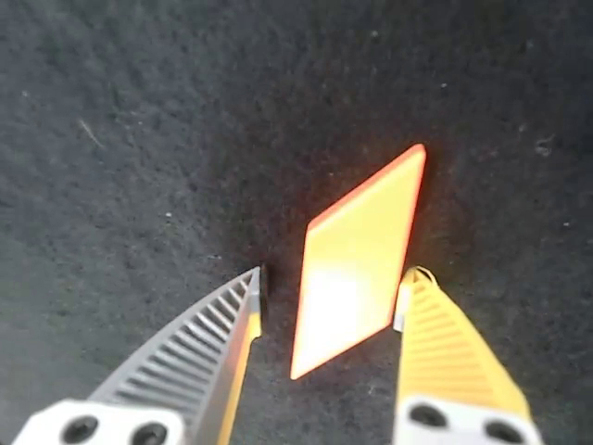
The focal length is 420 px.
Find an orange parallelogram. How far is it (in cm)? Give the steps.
Position in the image: (357, 240)
Endpoints: (304, 251), (401, 271)
Size in the image = √((401 − 304)² + (271 − 251)²) = 99 px
Actual size ≈ 2.7 cm
Distance from the camera = focal length × actual size / size in the image = 420 × 2.7 / 99 = 11.5 cm
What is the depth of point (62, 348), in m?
0.152
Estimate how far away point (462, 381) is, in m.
0.083
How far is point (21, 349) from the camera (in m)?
0.154
